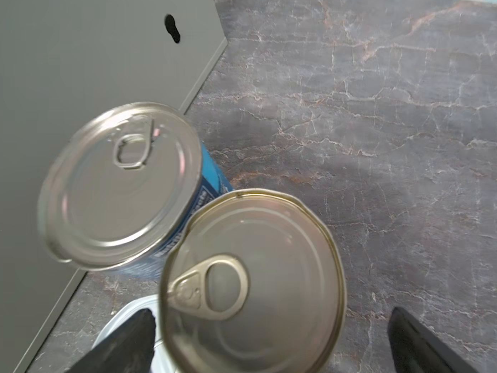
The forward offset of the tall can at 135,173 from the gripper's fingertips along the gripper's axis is 0.051 m.
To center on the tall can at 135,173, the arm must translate left.
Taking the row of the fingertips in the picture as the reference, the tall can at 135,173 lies above it.
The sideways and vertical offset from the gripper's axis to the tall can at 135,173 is 0.068 m to the left and 0.039 m up.
